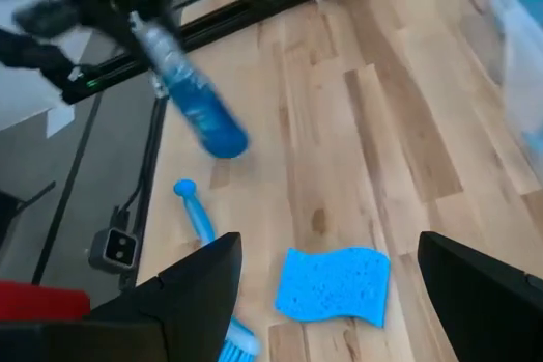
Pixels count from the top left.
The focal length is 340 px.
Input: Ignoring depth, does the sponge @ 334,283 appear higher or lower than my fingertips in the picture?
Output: lower
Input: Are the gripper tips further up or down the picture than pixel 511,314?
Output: up
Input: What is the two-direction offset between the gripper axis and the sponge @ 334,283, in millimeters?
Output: right: 18 mm and down: 143 mm
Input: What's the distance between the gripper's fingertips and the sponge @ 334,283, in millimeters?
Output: 223 mm
